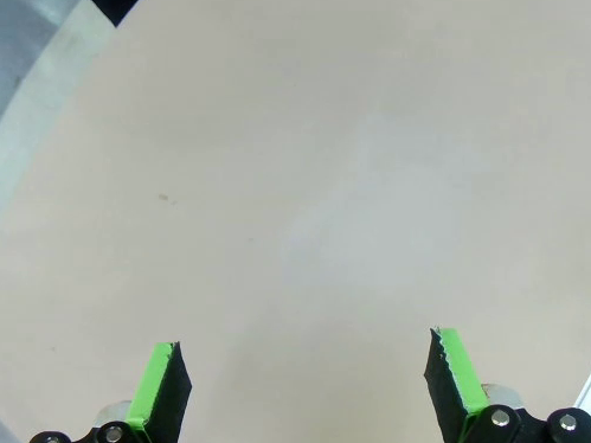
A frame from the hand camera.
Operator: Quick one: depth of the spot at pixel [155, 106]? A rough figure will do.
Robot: approx. 0.41 meters
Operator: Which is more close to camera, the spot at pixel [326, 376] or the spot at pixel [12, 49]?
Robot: the spot at pixel [326, 376]
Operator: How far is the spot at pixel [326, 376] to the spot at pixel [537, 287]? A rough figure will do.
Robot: approx. 0.21 meters
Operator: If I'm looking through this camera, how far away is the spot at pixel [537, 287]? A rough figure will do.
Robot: approx. 0.35 meters
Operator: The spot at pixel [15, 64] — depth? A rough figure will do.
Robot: approx. 1.49 meters
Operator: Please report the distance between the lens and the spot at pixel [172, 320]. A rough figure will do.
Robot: approx. 0.37 meters
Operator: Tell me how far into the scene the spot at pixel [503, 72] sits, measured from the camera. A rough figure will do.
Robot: approx. 0.38 meters
